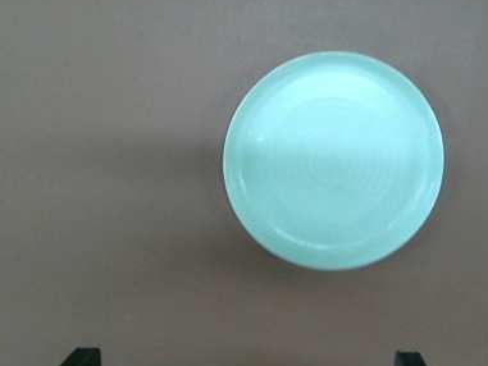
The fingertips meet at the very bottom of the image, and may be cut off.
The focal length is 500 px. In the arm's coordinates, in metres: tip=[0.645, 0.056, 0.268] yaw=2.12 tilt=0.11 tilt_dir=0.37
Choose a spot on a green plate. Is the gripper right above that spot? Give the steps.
Green plate: at (334, 152)
Where the gripper would land: (274, 186)
Error right in the image ≈ 0.053 m
Error up in the image ≈ 0.027 m
Image right, in the arm's axes = (cos(yaw), sin(yaw)) = (cos(2.12), sin(2.12)) = (-0.522, 0.853)
Image up, in the arm's axes = (-sin(yaw), cos(yaw)) = (-0.853, -0.522)
Move = error right · image right + error up · image up = 0.053 · (-0.522, 0.853) + 0.027 · (-0.853, -0.522) = (-0.051, 0.031) m
Target = tip + move = (0.645, 0.056) + (-0.051, 0.031) = (0.594, 0.087) m
Length of the move = √((-0.051)² + 0.031²) = 0.060 m
Lined up (within 0.02 m)? 0.060 ≥ 0.02, so no
